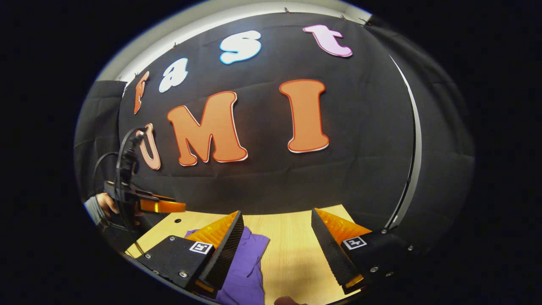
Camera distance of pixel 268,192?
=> I'd estimate 0.593 m.
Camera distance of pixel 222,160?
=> I'd estimate 0.522 m.
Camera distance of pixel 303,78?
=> I'd estimate 0.400 m.
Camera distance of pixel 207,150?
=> I'd estimate 0.508 m.
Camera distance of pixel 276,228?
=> I'd estimate 0.552 m.
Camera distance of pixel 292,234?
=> I'd estimate 0.486 m.
